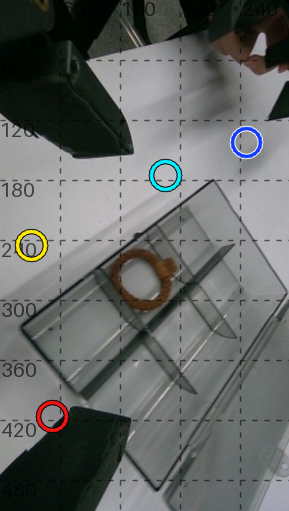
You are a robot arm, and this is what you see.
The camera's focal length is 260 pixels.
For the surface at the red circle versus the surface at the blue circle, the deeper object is the surface at the blue circle.
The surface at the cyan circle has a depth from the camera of 0.256 m.
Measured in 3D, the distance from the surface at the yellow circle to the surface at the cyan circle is 0.142 m.
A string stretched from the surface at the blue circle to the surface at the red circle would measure 0.348 m.
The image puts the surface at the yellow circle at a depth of 0.186 m.
